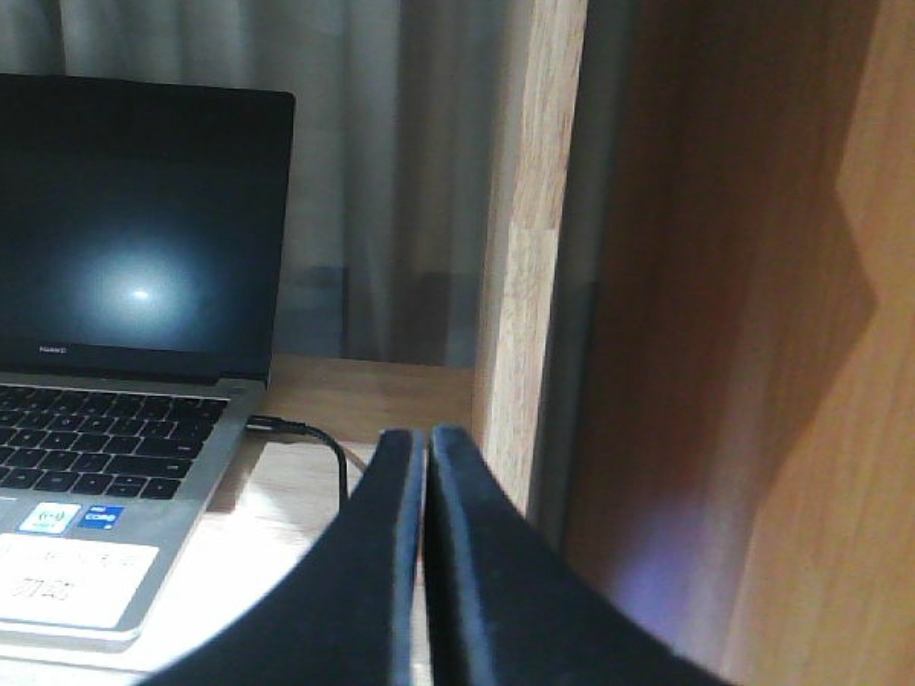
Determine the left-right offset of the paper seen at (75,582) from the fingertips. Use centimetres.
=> 16.0 cm to the left
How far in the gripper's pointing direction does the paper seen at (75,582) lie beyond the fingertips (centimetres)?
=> 18.2 cm
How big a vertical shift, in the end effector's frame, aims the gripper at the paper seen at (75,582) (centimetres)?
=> 18.1 cm down
